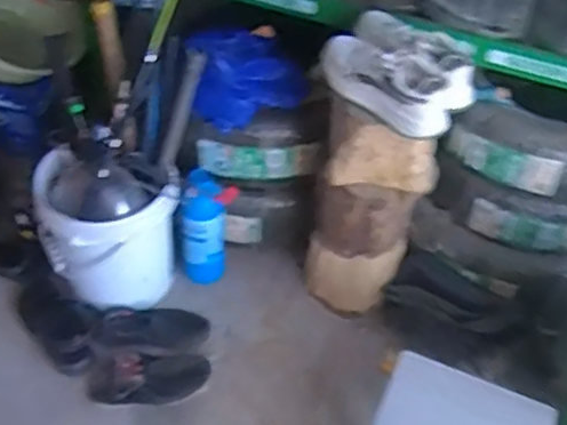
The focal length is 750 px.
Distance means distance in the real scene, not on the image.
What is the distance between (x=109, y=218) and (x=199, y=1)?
51.7 centimetres

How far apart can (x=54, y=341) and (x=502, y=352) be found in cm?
97.8

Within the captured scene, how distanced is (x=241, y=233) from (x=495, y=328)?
0.607 metres

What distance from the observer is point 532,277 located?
1639 millimetres

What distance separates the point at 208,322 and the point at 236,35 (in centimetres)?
63.5

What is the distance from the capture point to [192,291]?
170.1cm

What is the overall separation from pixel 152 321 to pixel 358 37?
76.0 cm

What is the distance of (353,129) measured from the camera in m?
1.368

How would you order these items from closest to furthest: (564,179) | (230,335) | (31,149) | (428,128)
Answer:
(428,128) → (564,179) → (230,335) → (31,149)

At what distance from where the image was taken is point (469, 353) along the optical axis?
5.432ft

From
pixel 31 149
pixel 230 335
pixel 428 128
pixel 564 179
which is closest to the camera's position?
pixel 428 128

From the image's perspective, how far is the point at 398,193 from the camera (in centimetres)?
146.5

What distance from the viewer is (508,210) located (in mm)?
1568

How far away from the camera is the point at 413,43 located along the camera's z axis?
4.373 ft

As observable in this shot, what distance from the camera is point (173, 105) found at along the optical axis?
1.560 meters

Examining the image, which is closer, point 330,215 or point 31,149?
point 330,215

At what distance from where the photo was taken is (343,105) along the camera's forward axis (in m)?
1.410

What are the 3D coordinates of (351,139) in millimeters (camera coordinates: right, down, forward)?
(123, -131, 1351)

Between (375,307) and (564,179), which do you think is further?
(375,307)

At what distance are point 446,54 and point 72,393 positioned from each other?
1.005 metres

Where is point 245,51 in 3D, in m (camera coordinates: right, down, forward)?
(-0.083, -0.348, 1.617)

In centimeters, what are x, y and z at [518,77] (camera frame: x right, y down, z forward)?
(45.5, -26.3, 146.3)

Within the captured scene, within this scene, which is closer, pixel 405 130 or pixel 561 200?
pixel 405 130
